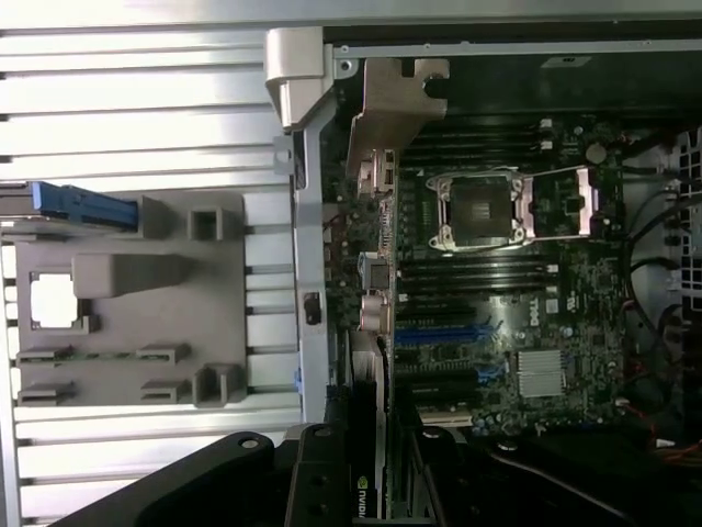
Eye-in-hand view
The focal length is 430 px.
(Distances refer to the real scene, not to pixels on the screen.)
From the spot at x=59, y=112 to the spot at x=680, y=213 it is 61.2cm.
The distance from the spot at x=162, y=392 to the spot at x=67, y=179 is 22.9cm.
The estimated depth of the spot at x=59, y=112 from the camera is 41.9cm.
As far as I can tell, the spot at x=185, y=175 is 42.3cm from the camera.
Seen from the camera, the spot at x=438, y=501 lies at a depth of 7.7cm.
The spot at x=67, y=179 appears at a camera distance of 42.1cm.
